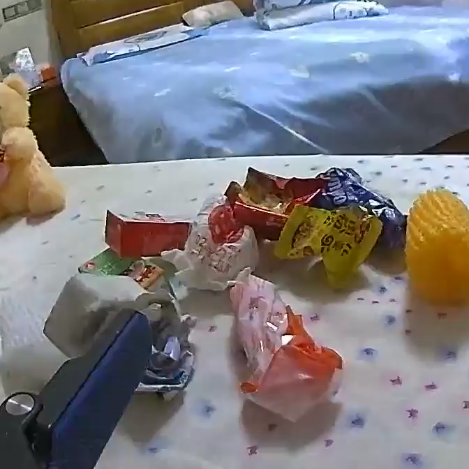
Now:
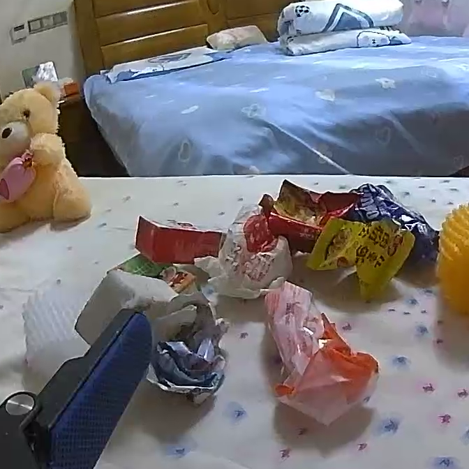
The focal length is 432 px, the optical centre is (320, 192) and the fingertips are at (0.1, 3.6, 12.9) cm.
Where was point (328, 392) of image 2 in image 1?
[292, 389]
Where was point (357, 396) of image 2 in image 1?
[322, 392]
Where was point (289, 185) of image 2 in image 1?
[255, 173]
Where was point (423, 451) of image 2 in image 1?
[391, 447]
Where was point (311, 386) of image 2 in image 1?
[275, 384]
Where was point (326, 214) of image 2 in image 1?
[292, 201]
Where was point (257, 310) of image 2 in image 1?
[225, 302]
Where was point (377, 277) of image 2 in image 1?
[344, 265]
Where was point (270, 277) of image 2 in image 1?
[237, 268]
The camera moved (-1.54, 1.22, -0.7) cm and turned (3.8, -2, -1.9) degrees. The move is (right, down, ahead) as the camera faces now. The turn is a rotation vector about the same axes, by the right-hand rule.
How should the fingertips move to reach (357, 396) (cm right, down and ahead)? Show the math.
Same point in image 1: (322, 392)
Lens distortion: noticeable, but triangulation still works here
With the camera's turn undone = (322, 392) rotated by (-3.8, 2, 1.9) degrees = (330, 428)
Disparity in y = 428 − 396 = 32 px
Pixels from centre = 428 − 192 = 236 px
Depth = (focal length × move down − pixels from centre × move ahead) / disparity = (432 × 1.22 − 236 × (-0.7)) / 32 = (527.04 − (-165.2)) / 32 = 692.24 / 32 = 21.6 cm
Right of the camera ≈ 2.0 cm
Down from the camera ≈ 11.2 cm
Offset = (right, down, depth) − fingertips = (2.0, 11.2, 21.6) − (0.1, 3.6, 12.9) = (1.9, 7.6, 8.7) cm
Between the fingers? no
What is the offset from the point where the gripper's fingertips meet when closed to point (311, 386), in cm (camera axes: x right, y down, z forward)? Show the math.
Same point in image 1: (275, 384)
Lens distortion: noticeable, but triangulation still works here
With the camera's turn undone = (275, 384) rotated by (-3.8, 2, 1.9) degrees = (282, 417)
Disparity in y = 417 − 386 = 31 px
Pixels from centre = 417 − 192 = 225 px
Depth = (focal length × move down − pixels from centre × move ahead) / disparity = (432 × 1.22 − 225 × (-0.7)) / 31 = (527.04 − (-157.5)) / 31 = 684.54 / 31 = 22.1 cm
Right of the camera ≈ -0.5 cm
Down from the camera ≈ 10.7 cm
Offset = (right, down, depth) − fingertips = (-0.5, 10.7, 22.1) − (0.1, 3.6, 12.9) = (-0.6, 7.1, 9.2) cm
Between the fingers? no
